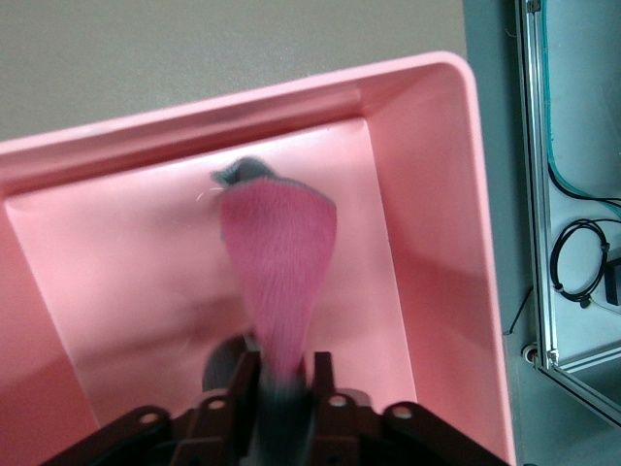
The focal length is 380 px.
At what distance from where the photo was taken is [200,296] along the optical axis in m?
0.243

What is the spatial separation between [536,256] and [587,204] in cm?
18.2

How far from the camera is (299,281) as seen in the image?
14.6 centimetres

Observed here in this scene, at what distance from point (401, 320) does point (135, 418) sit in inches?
8.16

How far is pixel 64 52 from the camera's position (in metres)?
0.204

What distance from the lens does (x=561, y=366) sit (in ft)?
3.320

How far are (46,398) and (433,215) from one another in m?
0.233

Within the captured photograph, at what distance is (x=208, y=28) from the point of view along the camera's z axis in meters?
0.216

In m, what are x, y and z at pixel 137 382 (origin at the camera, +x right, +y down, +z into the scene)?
(-0.115, 0.097, 0.245)

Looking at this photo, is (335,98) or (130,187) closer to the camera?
(335,98)

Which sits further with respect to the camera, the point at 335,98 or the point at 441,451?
the point at 335,98

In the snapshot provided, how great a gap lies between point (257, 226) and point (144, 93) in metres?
0.125

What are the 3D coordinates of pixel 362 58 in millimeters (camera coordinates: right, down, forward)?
(31, -111, 236)

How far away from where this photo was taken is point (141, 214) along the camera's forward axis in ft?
0.739

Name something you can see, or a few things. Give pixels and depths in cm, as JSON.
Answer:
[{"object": "cloth", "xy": [282, 262], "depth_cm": 14.7}, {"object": "pink bin", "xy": [465, 195], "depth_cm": 16.4}]

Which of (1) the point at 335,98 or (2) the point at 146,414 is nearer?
(2) the point at 146,414

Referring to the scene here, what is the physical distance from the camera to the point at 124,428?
0.104 metres

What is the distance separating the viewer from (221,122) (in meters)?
0.166
